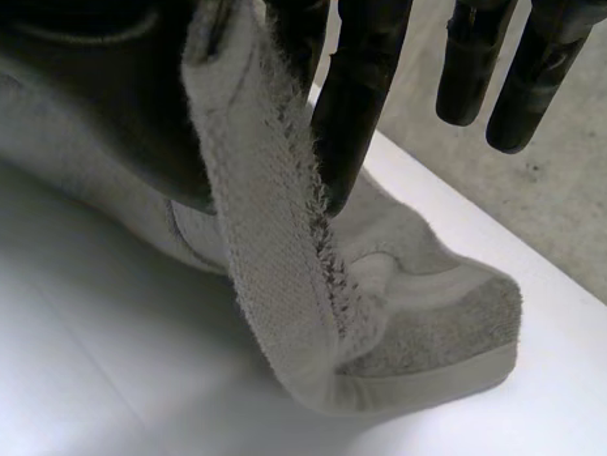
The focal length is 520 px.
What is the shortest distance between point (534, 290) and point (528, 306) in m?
0.037

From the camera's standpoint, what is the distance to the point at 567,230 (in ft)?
1.963

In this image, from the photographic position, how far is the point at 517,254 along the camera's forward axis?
588 millimetres

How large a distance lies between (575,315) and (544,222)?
0.128 metres

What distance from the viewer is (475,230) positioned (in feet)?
1.940

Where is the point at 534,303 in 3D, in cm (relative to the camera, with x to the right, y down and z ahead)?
(23.4, 7.7, 51.4)

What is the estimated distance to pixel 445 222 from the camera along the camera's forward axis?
57.2 cm

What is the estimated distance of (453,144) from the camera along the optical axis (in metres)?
0.662

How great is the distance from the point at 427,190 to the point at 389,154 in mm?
74

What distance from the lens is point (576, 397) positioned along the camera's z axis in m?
0.423

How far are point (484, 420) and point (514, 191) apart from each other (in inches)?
13.40

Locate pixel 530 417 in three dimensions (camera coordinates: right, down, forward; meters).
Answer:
(0.176, 0.147, 0.387)

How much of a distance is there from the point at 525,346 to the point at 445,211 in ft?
0.646

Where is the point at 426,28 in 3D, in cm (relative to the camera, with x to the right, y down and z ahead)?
(15.5, -25.1, 66.1)

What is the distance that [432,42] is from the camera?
0.660 metres

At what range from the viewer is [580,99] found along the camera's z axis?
574 mm

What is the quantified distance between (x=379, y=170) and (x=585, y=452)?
35.4 cm

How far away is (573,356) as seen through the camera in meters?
0.468
